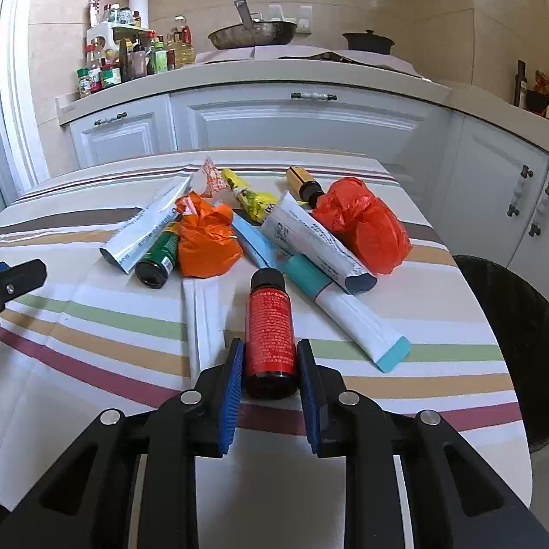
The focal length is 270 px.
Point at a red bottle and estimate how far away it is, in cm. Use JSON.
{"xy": [271, 331], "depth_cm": 11.9}
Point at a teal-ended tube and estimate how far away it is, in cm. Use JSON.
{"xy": [353, 313], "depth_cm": 14.1}
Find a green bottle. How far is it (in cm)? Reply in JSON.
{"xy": [156, 260], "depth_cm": 16.1}
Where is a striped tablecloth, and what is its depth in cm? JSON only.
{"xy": [97, 313], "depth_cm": 15.1}
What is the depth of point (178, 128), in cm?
65.2
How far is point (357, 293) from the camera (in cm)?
16.3
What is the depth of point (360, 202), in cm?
16.7
